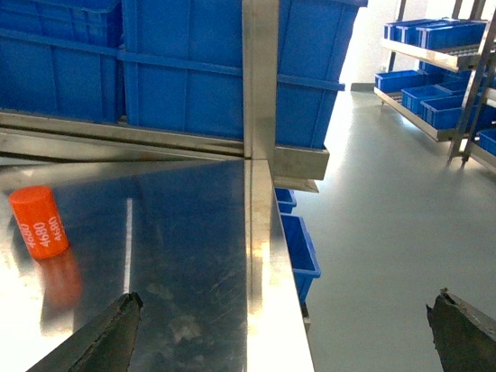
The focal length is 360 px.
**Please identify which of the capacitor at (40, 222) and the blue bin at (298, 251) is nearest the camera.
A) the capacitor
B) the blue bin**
A) the capacitor

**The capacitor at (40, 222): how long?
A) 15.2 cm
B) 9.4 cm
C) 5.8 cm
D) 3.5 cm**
B) 9.4 cm

